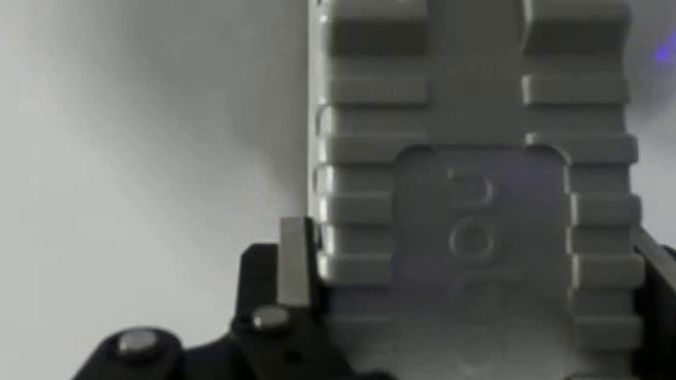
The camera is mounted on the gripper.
**What's the depth to pixel 610,258 (cm)? A rough figure will do. Return JSON.**
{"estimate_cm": 14}

**Check whether the distance from the camera to pixel 408,321 is below 30 centimeters. Return JSON.**
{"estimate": true}

**Estimate depth: pixel 464,191. (in cm) A rough figure will do. Return JSON.**
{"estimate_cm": 14}

**depth from camera for pixel 380,311
(in cm) A rough figure will do. Return JSON.**
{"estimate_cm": 14}

**how far away is pixel 605,352 from the camera in this shot
(in cm) A rough figure will do. Return JSON.**
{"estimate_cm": 14}

**If you stretched a string from pixel 605,352 straight to pixel 408,321, how long would it be (cm)? A rough figure will do. Return JSON.**
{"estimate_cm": 3}

**So how far away from us is pixel 495,236 in this picture (cm)? A rough figure will do. Return JSON.**
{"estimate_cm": 14}

**How far is pixel 610,258 from pixel 495,236 (cm)? A rough figure will do. Return JSON.**
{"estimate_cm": 2}

